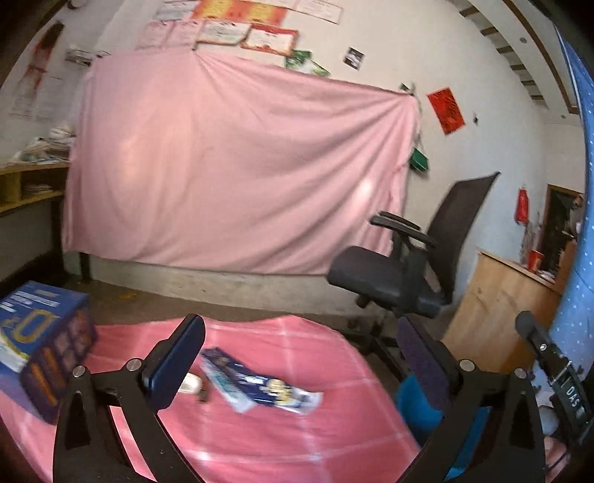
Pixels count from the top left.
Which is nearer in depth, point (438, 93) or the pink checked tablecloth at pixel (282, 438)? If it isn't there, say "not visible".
pink checked tablecloth at pixel (282, 438)
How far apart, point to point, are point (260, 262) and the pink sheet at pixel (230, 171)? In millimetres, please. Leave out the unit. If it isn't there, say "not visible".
474
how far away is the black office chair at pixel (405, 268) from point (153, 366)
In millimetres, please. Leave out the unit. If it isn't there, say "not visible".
636
